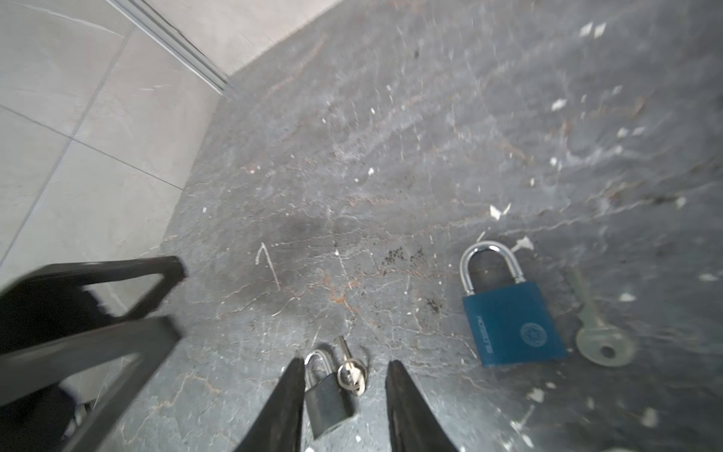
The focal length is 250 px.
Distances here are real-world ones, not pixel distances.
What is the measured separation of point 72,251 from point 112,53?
0.378 metres

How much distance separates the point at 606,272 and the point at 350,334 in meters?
0.155

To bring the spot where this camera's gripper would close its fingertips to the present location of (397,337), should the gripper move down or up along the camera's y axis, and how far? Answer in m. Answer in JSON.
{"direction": "down", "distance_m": 0.021}

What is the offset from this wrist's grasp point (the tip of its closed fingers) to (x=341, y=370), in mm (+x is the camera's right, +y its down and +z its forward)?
(-2, 51, 96)

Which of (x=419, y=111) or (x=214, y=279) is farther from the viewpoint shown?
(x=214, y=279)

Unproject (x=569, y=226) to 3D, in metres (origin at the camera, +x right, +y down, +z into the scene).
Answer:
(0.123, 0.000, 0.139)

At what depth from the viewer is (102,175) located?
0.506 m

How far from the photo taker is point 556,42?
17.6cm

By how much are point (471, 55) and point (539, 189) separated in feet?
0.427

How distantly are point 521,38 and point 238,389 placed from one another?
1.227 feet

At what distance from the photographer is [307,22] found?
446 millimetres

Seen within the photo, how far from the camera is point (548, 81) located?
0.559 feet

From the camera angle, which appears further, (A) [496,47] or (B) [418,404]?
(A) [496,47]

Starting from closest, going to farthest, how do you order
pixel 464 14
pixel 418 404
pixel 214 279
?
pixel 418 404 → pixel 464 14 → pixel 214 279

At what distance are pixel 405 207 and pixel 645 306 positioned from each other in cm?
13.4

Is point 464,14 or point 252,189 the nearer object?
point 464,14

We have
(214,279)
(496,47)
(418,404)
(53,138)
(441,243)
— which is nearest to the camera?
(418,404)

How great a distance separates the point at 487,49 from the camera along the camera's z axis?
0.207 meters

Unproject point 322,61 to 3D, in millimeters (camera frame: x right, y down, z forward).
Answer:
(-34, -222, 362)

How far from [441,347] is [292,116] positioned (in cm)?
32.9

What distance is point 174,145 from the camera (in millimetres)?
603

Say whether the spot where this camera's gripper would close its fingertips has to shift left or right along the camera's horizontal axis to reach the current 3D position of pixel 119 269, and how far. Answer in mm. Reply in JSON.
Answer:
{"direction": "left", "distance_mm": 146}

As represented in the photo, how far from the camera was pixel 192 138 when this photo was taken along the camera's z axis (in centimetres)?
63.1

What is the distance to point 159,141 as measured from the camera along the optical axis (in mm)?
579

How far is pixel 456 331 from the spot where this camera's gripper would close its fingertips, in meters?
0.092

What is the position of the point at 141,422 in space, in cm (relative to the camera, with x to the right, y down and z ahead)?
(-26.9, 24.2, 33.2)

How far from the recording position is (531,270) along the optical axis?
14.2 cm
